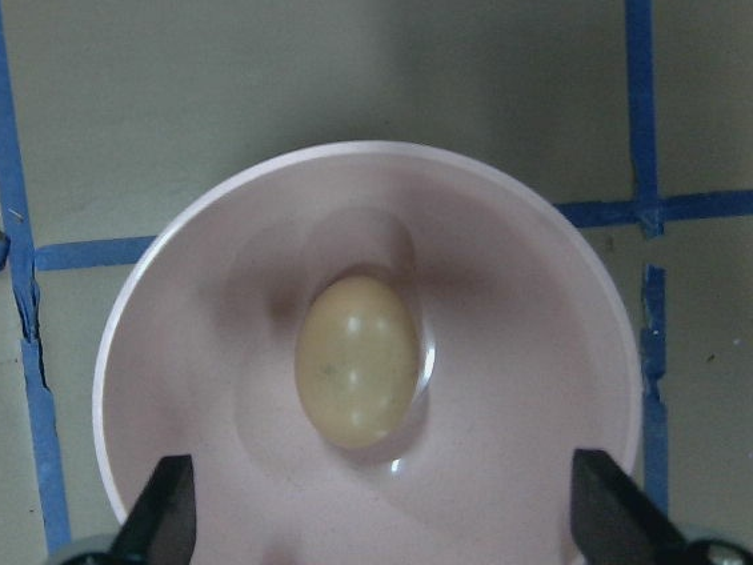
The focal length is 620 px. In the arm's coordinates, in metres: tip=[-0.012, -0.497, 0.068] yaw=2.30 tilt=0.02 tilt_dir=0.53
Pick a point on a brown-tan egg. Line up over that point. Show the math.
Brown-tan egg: pixel (356, 359)
Spot straight below the gripper: (369, 410)
Gap right in the image: about -0.004 m
Gap up in the image: about 0.017 m
Image right, in the arm's axes = (cos(yaw), sin(yaw)) = (cos(2.30), sin(2.30)) = (-0.666, 0.746)
Image up, in the arm's axes = (-sin(yaw), cos(yaw)) = (-0.746, -0.666)
Move = gap right * image right + gap up * image up = -0.004 * (-0.666, 0.746) + 0.017 * (-0.746, -0.666) = (-0.010, -0.014) m
New position = tip + move = (-0.012, -0.497) + (-0.010, -0.014) = (-0.022, -0.511) m
Length of the move = sqrt((-0.010)^2 + (-0.014)^2) = 0.017 m
Already lined up (within 0.02 m)? 0.017 < 0.02, so yes
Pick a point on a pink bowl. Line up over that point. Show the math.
Pink bowl: pixel (528, 324)
Spot straight below the gripper: (369, 410)
Gap right in the image: about 0.055 m
Gap up in the image: about 0.025 m
Image right, in the arm's axes = (cos(yaw), sin(yaw)) = (cos(2.30), sin(2.30)) = (-0.666, 0.746)
Image up, in the arm's axes = (-sin(yaw), cos(yaw)) = (-0.746, -0.666)
Move = gap right * image right + gap up * image up = 0.055 * (-0.666, 0.746) + 0.025 * (-0.746, -0.666) = (-0.055, 0.024) m
New position = tip + move = (-0.012, -0.497) + (-0.055, 0.024) = (-0.067, -0.473) m
Length of the move = sqrt((-0.055)^2 + 0.024^2) = 0.060 m
Already lined up (within 0.02 m)? 0.060 >= 0.02, so no
